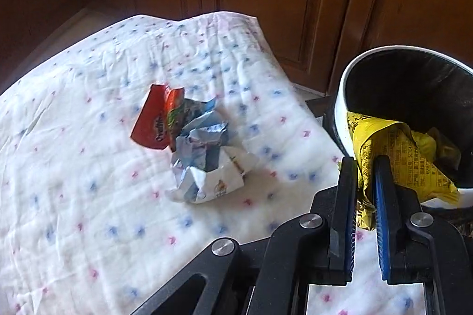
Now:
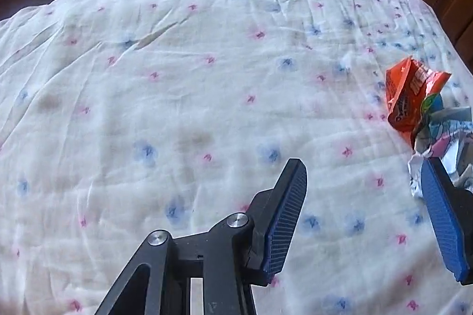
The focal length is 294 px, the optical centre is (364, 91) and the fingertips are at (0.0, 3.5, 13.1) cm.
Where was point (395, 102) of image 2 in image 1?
[155, 125]
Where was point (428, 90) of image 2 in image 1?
[170, 107]
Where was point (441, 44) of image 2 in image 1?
[240, 54]
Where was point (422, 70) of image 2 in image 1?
[166, 92]
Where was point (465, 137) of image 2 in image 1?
[190, 143]
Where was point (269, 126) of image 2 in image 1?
[91, 166]
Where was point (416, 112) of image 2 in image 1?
[167, 129]
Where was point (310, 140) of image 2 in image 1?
[113, 171]
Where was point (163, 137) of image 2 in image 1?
[41, 188]
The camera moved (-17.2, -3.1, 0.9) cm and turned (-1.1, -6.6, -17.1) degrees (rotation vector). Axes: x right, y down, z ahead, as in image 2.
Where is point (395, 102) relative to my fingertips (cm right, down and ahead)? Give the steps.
Match in image 1: (155, 125)
Lens distortion: too large to triangulate
Depth ≈ 20.2 cm
Right of the camera = (x − centre x) × depth / focal length = (395 − 364) × 20.2 / 294 = 2.1 cm
Down from the camera = (y − centre y) × depth / focal length = (102 − 91) × 20.2 / 294 = 0.8 cm
Offset = (right, down, depth) − fingertips = (2.1, 0.8, 20.2) − (0.0, 3.5, 13.1) = (2.1, -2.7, 7.1) cm
Would the fingertips close on that exact spot? no
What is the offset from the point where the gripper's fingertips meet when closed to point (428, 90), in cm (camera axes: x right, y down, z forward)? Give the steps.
Match in image 1: (170, 107)
Lens distortion: too large to triangulate
Depth ≈ 19.8 cm
Right of the camera = (x − centre x) × depth / focal length = (428 − 364) × 19.8 / 294 = 4.3 cm
Down from the camera = (y − centre y) × depth / focal length = (90 − 91) × 19.8 / 294 = -0.1 cm
Offset = (right, down, depth) − fingertips = (4.3, -0.1, 19.8) − (0.0, 3.5, 13.1) = (4.3, -3.6, 6.7) cm
Would the fingertips close on that exact spot? no
